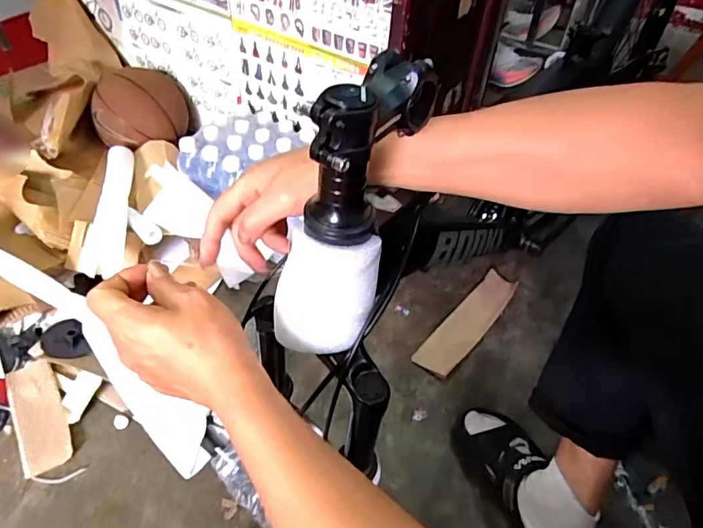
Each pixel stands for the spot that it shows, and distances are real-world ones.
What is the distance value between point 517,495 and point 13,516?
749 mm

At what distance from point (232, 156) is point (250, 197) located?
652 mm

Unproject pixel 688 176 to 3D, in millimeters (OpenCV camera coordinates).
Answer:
(224, -58, 323)

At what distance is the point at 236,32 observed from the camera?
1061 mm

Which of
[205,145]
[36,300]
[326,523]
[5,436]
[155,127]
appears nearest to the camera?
[326,523]

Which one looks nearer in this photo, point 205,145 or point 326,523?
point 326,523

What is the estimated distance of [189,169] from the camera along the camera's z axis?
3.491ft

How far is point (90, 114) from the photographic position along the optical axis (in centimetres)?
119.0

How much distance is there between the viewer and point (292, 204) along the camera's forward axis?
36.5cm

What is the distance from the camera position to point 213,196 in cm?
105.9

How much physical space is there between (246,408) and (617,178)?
0.298 metres

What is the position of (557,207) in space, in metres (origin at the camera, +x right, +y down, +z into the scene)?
(0.157, -0.043, 0.370)

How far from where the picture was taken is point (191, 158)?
105.7cm

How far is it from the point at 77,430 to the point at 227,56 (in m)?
0.848

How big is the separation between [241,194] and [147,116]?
944 mm

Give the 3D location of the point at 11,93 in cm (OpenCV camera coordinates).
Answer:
(-86.5, -43.3, 120.1)

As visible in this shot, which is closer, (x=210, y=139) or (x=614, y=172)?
(x=614, y=172)

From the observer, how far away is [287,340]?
39.8 cm

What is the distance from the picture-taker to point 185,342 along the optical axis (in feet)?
1.070

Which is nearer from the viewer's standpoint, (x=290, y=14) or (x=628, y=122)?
(x=628, y=122)

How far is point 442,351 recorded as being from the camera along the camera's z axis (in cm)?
94.8

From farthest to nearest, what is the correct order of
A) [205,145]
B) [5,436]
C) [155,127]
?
1. [155,127]
2. [205,145]
3. [5,436]

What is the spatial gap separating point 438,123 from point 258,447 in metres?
0.265
